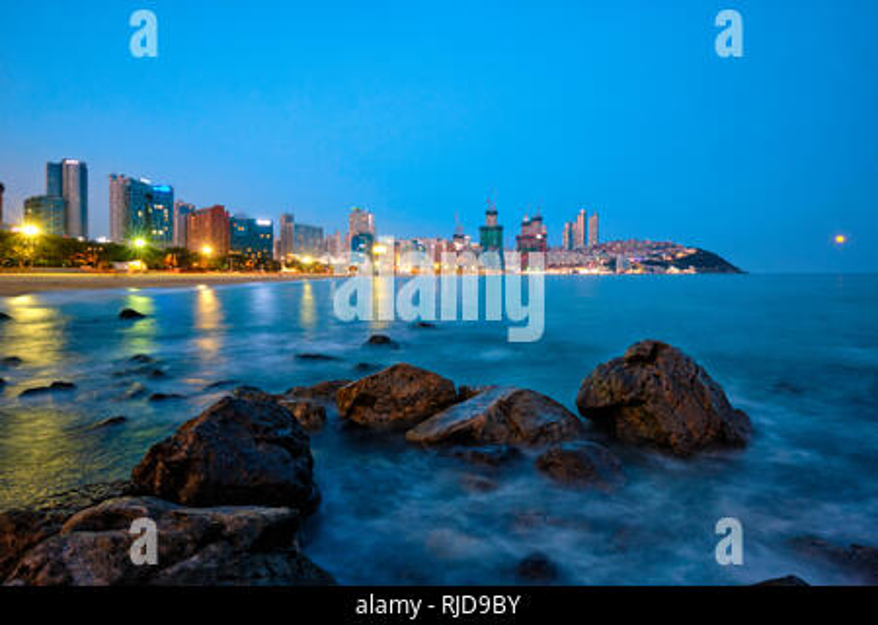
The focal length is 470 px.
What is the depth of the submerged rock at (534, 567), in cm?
435.2
